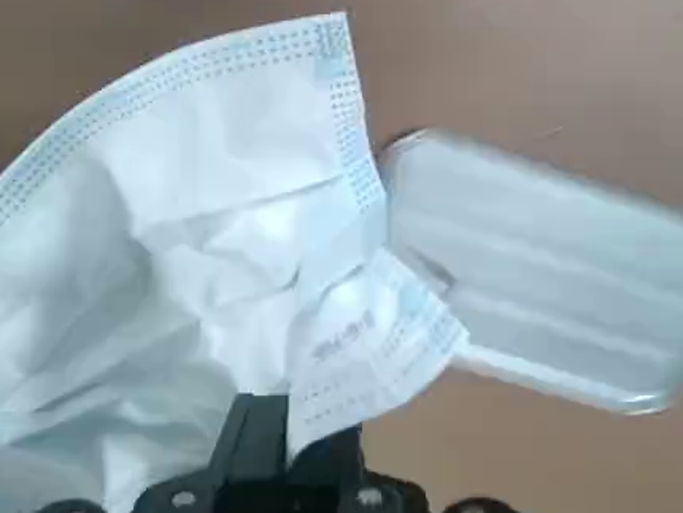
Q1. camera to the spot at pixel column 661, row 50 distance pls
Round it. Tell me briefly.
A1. Approximately 32 centimetres.

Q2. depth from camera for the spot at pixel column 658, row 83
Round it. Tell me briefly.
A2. Maybe 32 centimetres.

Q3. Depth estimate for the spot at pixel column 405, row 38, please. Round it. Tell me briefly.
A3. Depth: 33 centimetres.

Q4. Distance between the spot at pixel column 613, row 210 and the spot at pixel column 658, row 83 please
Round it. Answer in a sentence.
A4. That's roughly 8 centimetres.

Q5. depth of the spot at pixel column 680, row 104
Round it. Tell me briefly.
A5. Looks like 33 centimetres.

